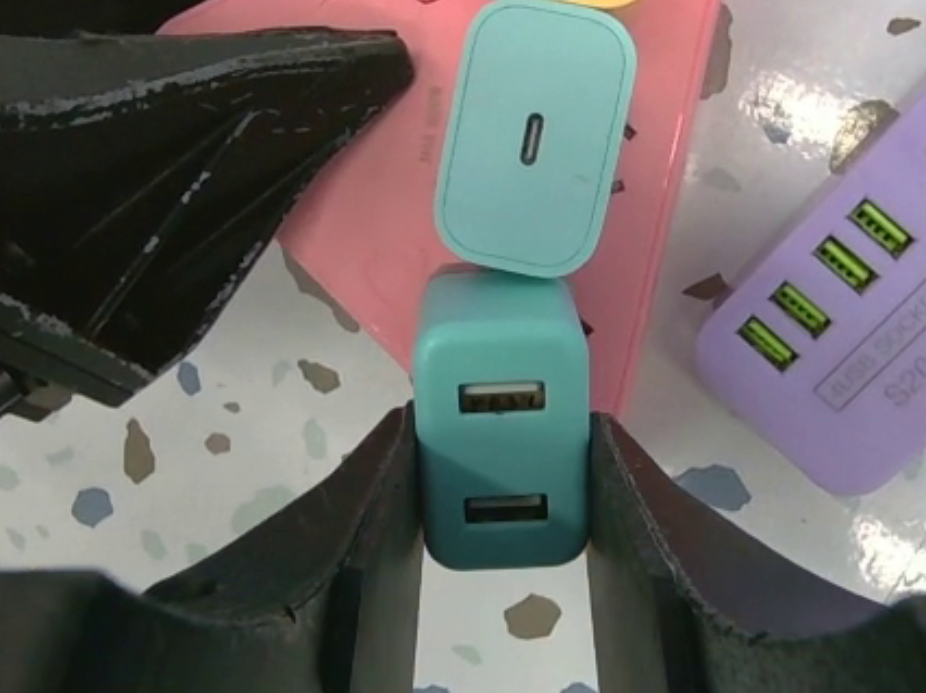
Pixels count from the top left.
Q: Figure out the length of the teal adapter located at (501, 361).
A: 4.7 centimeters
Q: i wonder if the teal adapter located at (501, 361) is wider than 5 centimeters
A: nope
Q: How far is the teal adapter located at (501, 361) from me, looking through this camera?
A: 12.2 centimeters
